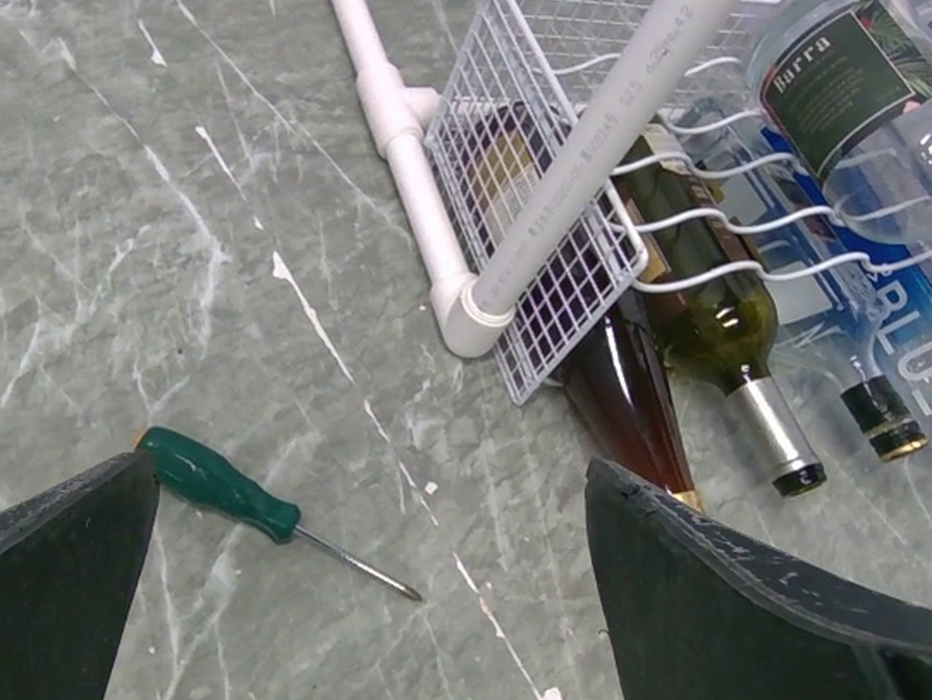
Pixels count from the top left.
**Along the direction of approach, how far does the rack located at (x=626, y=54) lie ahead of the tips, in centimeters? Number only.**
20.2

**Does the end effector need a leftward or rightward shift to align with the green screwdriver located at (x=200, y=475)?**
left

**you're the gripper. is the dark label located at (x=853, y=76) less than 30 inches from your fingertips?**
yes

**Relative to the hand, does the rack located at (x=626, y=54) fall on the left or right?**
right

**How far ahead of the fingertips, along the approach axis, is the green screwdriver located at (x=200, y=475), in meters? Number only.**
0.111

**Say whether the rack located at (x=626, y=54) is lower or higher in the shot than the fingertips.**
higher

